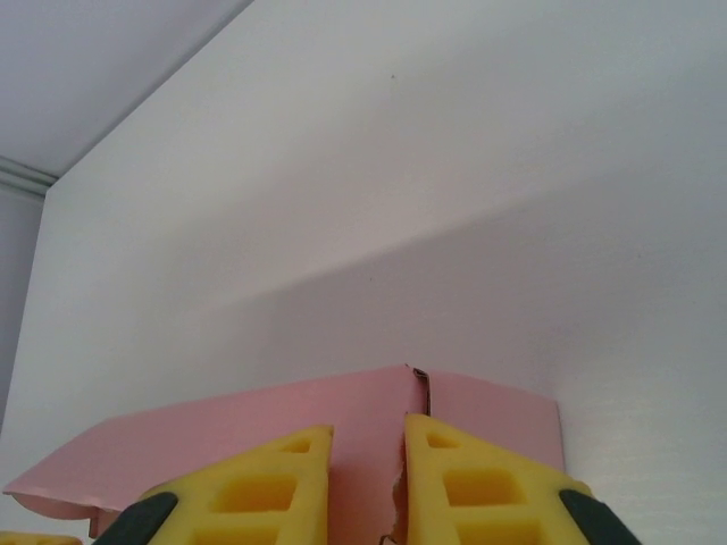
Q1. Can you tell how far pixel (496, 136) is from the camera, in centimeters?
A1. 20.8 centimeters

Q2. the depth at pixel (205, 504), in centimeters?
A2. 6.1 centimeters

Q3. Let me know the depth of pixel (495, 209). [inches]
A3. 7.9 inches

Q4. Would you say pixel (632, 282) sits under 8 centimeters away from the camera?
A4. No

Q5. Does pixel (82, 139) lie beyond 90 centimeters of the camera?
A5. No

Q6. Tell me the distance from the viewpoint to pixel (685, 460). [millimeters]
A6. 139 millimeters

